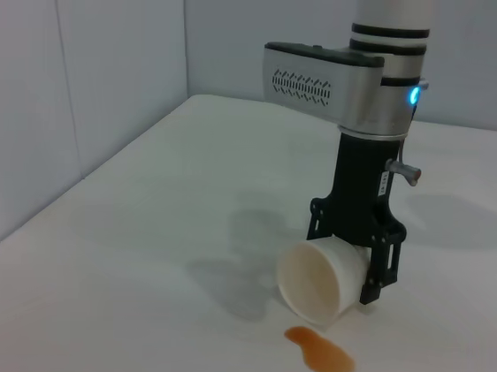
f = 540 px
<question>I'd like to know the width of the white paper cup. (in meters) Number only.</question>
<answer>0.081</answer>
